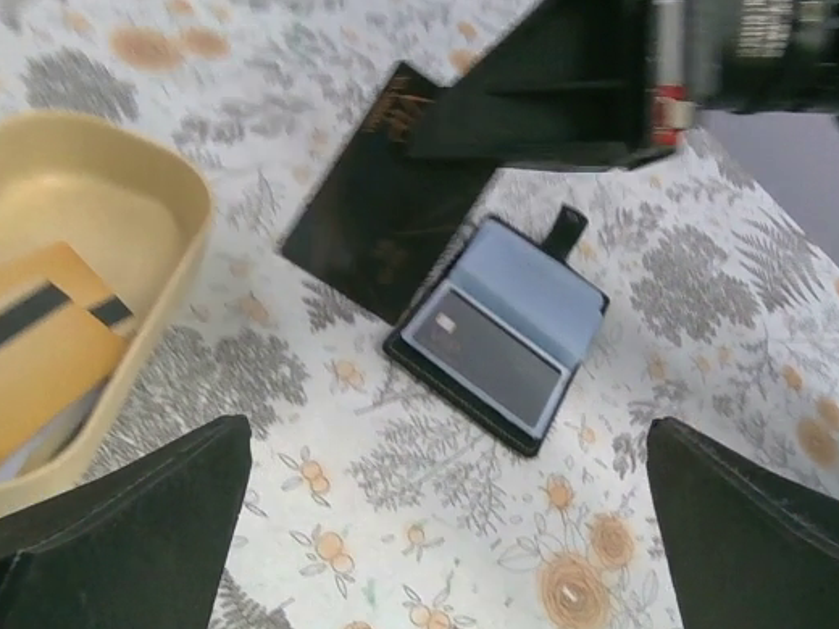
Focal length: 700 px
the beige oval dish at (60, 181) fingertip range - 11.6 inches
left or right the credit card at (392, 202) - left
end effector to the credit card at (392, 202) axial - 4.7 inches
